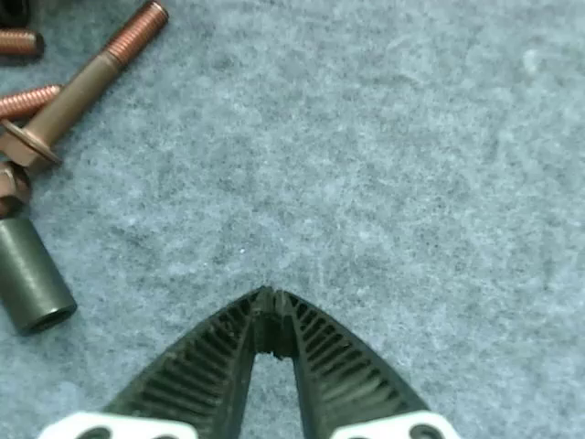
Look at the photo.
- The point at column 6, row 162 is further than the point at column 116, row 418 by how much?
- ~0.07 m.
- What's the z-distance of the point at column 429, row 327 from the camera?
- ~0.14 m.
- I'm checking: the point at column 156, row 191 further than 0.2 m from the camera?
- No.
- Any idea how far the point at column 156, row 191 is from the point at column 6, row 162?
- ~0.05 m.
- The point at column 256, row 198 is less than 0.086 m from camera, true?
- No.
- How far is the point at column 456, row 407 from where the picture was taken?
- ~0.13 m.
